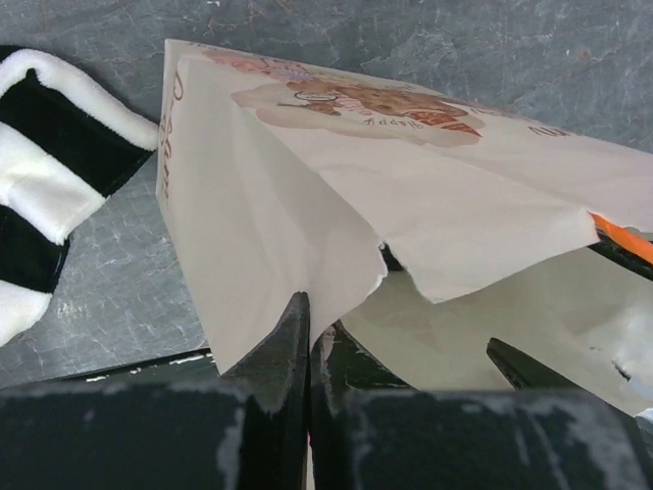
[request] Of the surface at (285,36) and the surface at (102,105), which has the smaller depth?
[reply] Out of the surface at (285,36) and the surface at (102,105), closest to the camera is the surface at (102,105).
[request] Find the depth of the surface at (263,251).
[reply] The surface at (263,251) lies at roughly 6.3 inches from the camera.
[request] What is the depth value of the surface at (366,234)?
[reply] From where the picture was taken, the surface at (366,234) is about 4.3 inches away.
